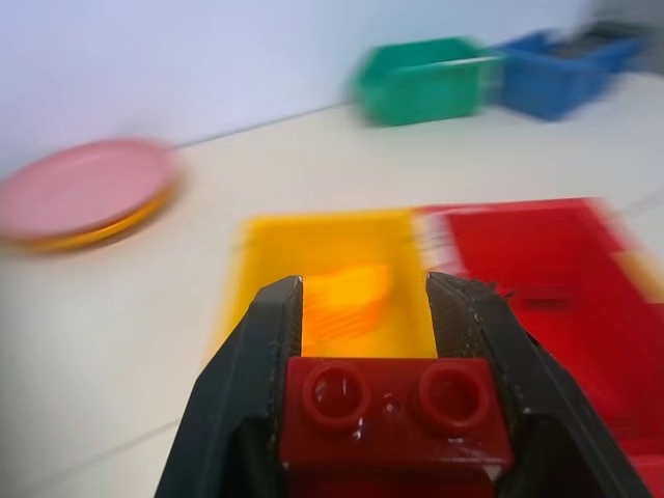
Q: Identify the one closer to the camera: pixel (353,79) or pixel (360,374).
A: pixel (360,374)
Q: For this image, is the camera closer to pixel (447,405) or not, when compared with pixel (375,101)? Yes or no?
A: Yes.
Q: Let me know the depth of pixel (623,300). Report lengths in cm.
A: 22.8
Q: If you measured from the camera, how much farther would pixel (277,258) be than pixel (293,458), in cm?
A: 24.0
